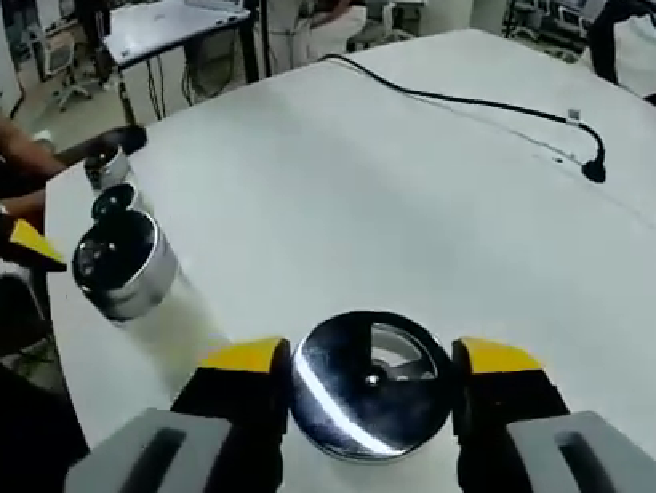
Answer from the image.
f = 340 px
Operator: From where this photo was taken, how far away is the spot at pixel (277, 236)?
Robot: 0.308 m
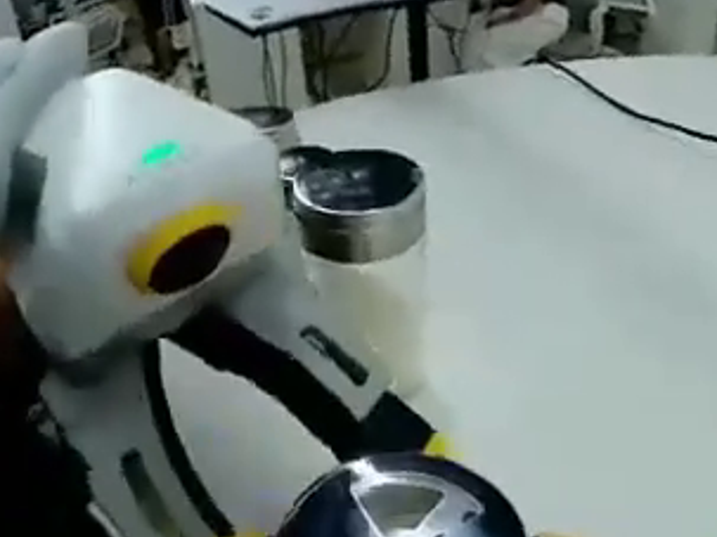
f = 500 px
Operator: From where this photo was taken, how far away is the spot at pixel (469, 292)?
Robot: 0.334 m
